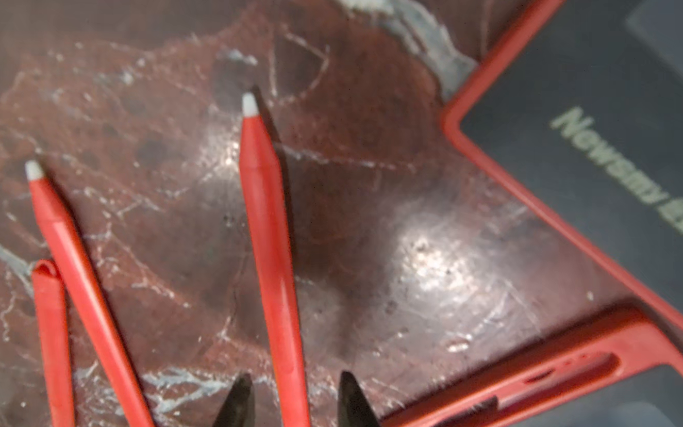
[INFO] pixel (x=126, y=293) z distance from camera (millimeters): 97
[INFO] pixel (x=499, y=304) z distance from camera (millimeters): 94
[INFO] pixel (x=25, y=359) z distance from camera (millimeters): 115
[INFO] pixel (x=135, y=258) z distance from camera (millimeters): 90
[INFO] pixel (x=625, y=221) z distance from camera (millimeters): 76
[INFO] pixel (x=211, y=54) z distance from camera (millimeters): 64
